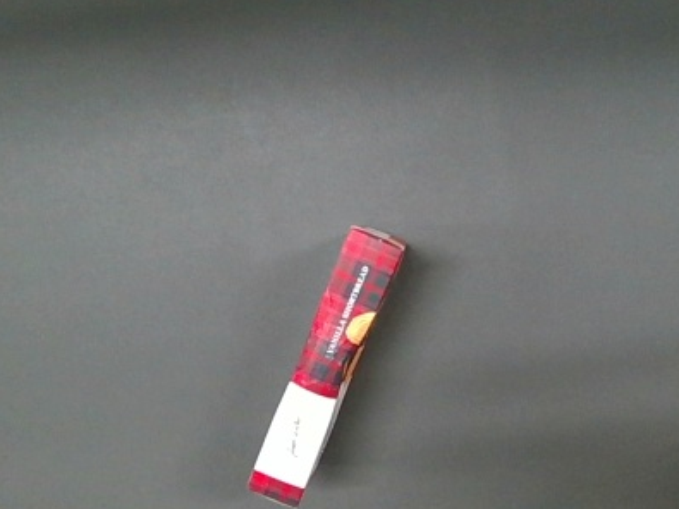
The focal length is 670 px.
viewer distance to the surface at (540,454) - 54.3 centimeters
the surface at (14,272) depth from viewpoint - 57.9 centimeters
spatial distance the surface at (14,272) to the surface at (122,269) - 9.3 centimeters
